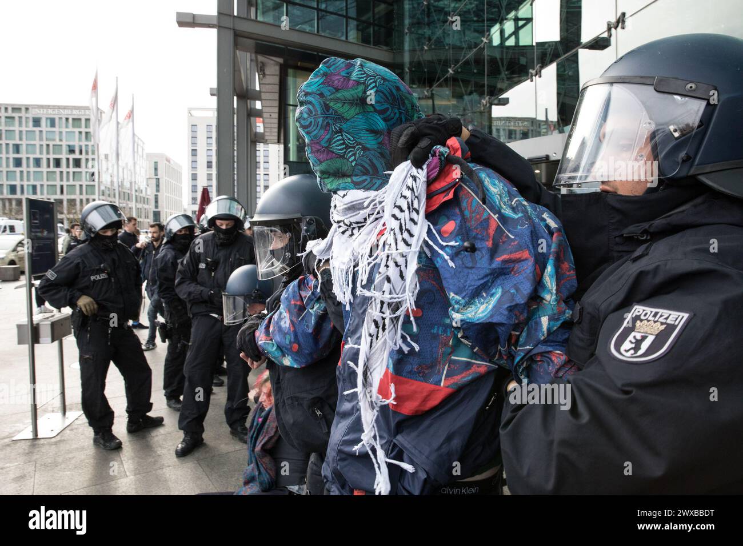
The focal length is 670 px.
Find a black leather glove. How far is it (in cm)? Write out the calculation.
Location: (422, 138)
Edge pixels: (391, 153), (459, 120)
Size in pixels = √((459 − 391)² + (153 − 120)²) = 76 px
Actual size ≈ 15.9 cm
Distance = focal length × actual size ÷ size in pixels = 670 × 15.9 ÷ 76 = 140.2 cm
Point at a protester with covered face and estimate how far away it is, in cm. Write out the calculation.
Location: (423, 293)
Edge pixels: (384, 69), (455, 492)
Size in pixels = √((455 − 384)² + (492 − 69)²) = 429 px
Actual size ≈ 86.9 cm
Distance = focal length × actual size ÷ size in pixels = 670 × 86.9 ÷ 429 = 135.7 cm
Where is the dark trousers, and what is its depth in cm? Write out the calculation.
Location: (205, 374)
Edge pixels: (202, 432), (214, 318)
Size in pixels = √((214 − 202)² + (432 − 318)²) = 115 px
Actual size ≈ 67.2 cm
Distance = focal length × actual size ÷ size in pixels = 670 × 67.2 ÷ 115 = 391.5 cm
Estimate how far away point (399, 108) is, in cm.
166.4
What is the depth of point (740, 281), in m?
1.079
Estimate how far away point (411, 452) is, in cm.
135.7
